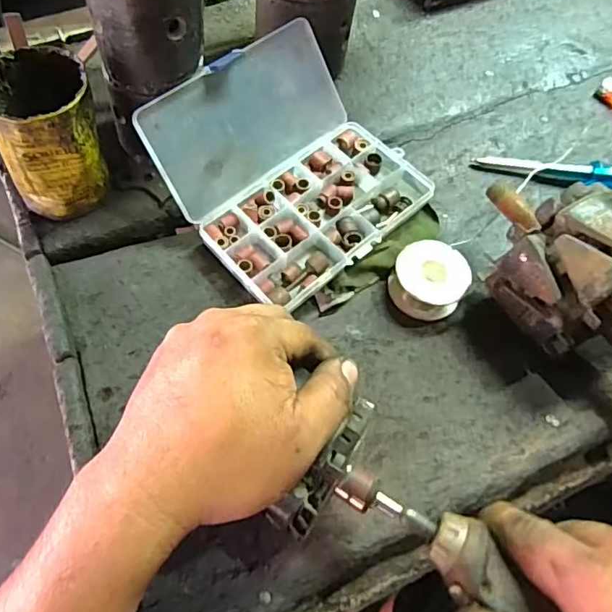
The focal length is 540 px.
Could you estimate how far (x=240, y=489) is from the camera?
25.9 cm

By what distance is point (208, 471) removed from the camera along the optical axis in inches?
9.98

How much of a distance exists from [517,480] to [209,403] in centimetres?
23.0

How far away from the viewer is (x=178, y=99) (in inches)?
15.22

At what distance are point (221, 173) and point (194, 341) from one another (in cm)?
18.8

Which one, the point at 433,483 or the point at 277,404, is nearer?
the point at 277,404

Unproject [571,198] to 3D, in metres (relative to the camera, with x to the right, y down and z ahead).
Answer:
(0.167, -0.073, 0.368)

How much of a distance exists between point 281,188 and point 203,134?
0.077 meters

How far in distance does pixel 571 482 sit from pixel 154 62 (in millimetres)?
413

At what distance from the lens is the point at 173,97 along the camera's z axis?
0.384 metres

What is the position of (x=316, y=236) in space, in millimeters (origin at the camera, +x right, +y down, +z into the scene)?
(6, -56, 415)

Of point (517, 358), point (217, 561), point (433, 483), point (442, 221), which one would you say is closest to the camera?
point (217, 561)

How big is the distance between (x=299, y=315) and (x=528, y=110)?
306 mm

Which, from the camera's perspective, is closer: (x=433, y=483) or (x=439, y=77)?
(x=433, y=483)

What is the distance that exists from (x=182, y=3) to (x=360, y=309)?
0.256 meters

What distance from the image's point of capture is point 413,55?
1.780ft

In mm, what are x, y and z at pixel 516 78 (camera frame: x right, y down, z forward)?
(204, -228, 540)

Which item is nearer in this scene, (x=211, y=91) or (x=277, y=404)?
(x=277, y=404)

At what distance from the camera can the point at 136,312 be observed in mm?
399

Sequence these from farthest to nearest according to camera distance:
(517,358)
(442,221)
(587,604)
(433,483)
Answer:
1. (442,221)
2. (517,358)
3. (433,483)
4. (587,604)

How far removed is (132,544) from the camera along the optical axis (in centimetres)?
24.5

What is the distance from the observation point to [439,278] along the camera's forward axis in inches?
16.39

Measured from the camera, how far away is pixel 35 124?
0.320m
